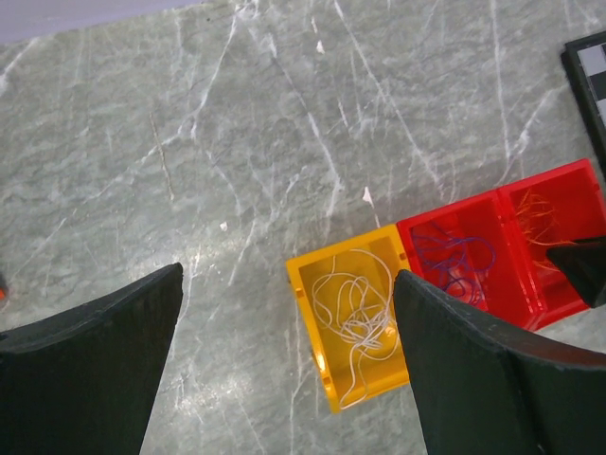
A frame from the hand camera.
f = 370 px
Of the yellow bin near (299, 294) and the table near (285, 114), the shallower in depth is the yellow bin.
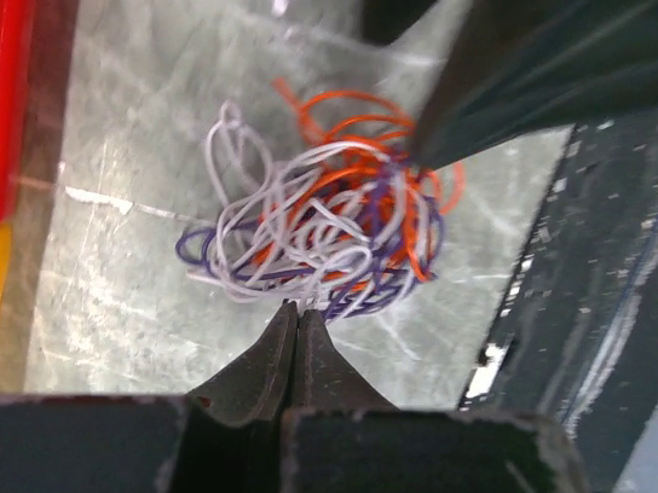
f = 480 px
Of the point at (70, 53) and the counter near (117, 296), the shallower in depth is the point at (70, 53).
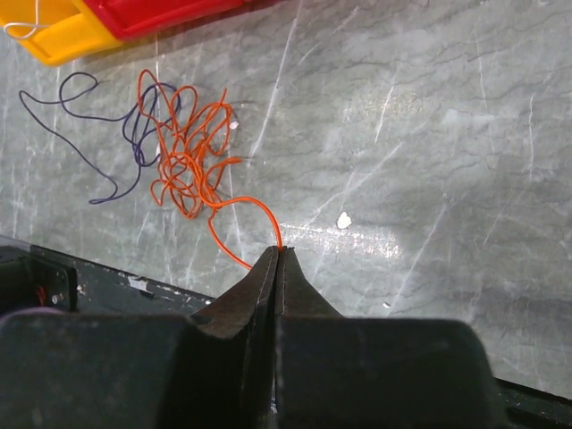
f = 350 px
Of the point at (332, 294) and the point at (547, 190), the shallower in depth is the point at (547, 190).
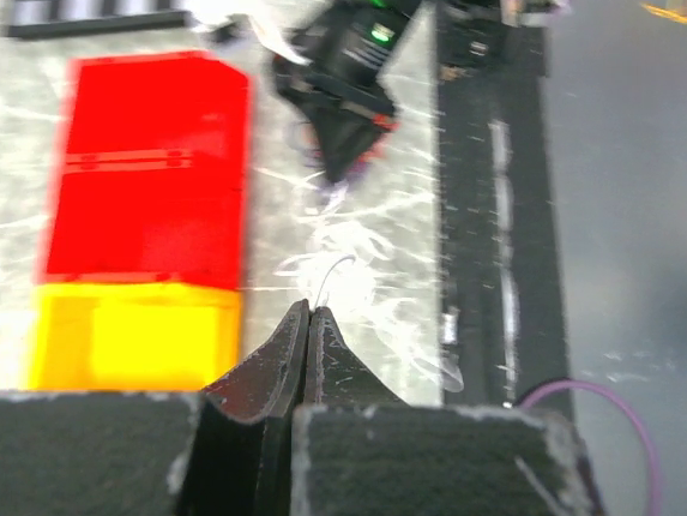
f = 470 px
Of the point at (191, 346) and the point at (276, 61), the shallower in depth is the point at (276, 61).
